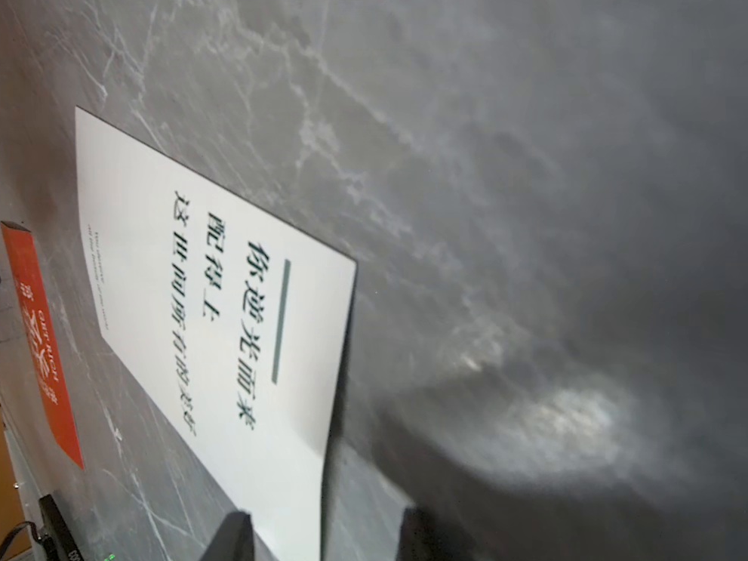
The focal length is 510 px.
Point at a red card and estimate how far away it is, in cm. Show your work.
Location: (19, 238)
Edge pixels: (15, 224), (67, 454)
Size in pixels = √((67 − 15)² + (454 − 224)²) = 236 px
Real size ≈ 14.7 cm
Depth = focal length × real size / size in pixels = 510 × 14.7 / 236 = 31.8 cm
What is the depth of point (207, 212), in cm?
13.0
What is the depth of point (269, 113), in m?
0.102
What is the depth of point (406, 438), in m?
0.093
